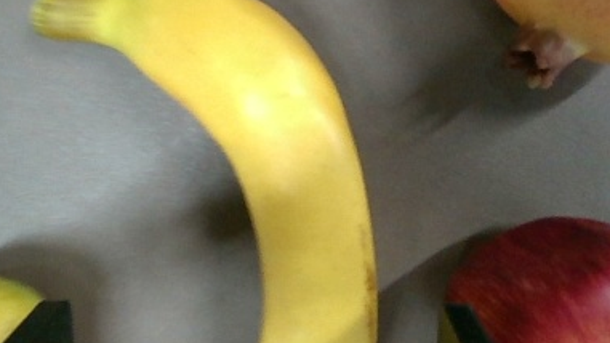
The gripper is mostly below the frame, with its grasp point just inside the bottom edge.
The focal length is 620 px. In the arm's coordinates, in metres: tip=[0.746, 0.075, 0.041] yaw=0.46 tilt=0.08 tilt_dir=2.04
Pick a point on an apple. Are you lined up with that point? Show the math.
Apple: at (583, 306)
Where the gripper would land: (257, 330)
Error right in the image ≈ 0.076 m
Error up in the image ≈ 0.015 m
Image right, in the arm's axes = (cos(yaw), sin(yaw)) = (cos(0.46), sin(0.46)) = (0.896, 0.444)
Image up, in the arm's axes = (-sin(yaw), cos(yaw)) = (-0.444, 0.896)
Move = error right × image right + error up × image up = 0.076 × (0.896, 0.444) + 0.015 × (-0.444, 0.896) = (0.061, 0.047) m
Goal = tip + move = (0.746, 0.075) + (0.061, 0.047) = (0.807, 0.122) m
Distance to move = √(0.061² + 0.047²) = 0.077 m
Lined up (within 0.02 m)? 0.077 ≥ 0.02, so no
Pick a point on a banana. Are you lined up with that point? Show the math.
Banana: at (216, 47)
Where the gripper would land: (257, 330)
Error right in the image ≈ -0.010 m
Error up in the image ≈ 0.077 m
Image right, in the arm's axes = (cos(yaw), sin(yaw)) = (cos(0.46), sin(0.46)) = (0.896, 0.444)
Image up, in the arm's axes = (-sin(yaw), cos(yaw)) = (-0.444, 0.896)
Move = error right × image right + error up × image up = -0.010 × (0.896, 0.444) + 0.077 × (-0.444, 0.896) = (-0.043, 0.065) m
Goal = tip + move = (0.746, 0.075) + (-0.043, 0.065) = (0.703, 0.140) m
Distance to move = √((-0.043)² + 0.065²) = 0.078 m
Lined up (within 0.02 m)? 0.078 ≥ 0.02, so no
